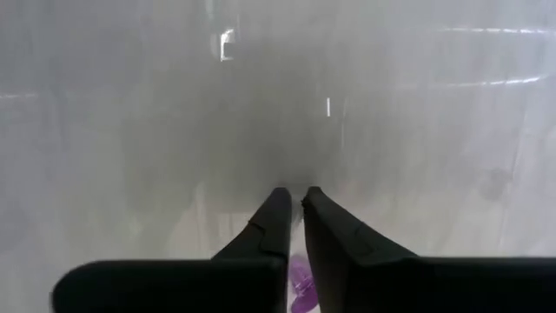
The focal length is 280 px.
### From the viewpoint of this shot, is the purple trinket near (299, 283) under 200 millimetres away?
yes

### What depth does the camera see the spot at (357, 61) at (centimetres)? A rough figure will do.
10

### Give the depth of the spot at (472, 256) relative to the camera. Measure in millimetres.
120

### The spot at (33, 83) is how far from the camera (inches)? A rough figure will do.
4

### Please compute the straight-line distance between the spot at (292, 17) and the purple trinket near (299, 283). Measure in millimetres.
100

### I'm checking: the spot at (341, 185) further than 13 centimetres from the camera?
no

